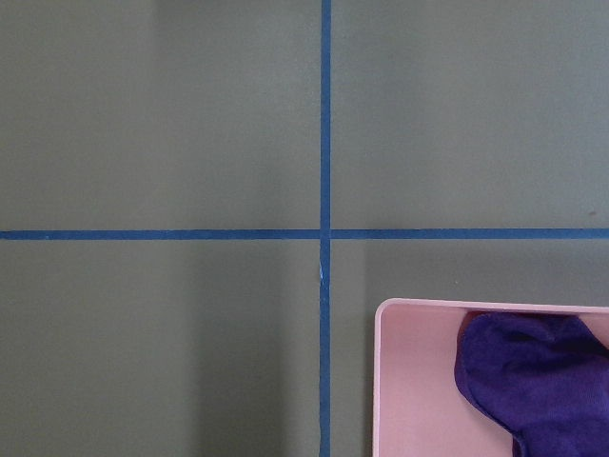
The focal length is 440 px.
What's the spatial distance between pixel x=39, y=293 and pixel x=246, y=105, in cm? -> 28.8cm
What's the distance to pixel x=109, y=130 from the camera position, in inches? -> 18.4in
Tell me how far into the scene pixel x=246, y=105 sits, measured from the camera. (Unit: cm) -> 46.3cm
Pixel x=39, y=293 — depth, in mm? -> 449mm
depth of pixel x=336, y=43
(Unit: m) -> 0.467m
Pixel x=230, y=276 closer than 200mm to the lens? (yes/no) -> No
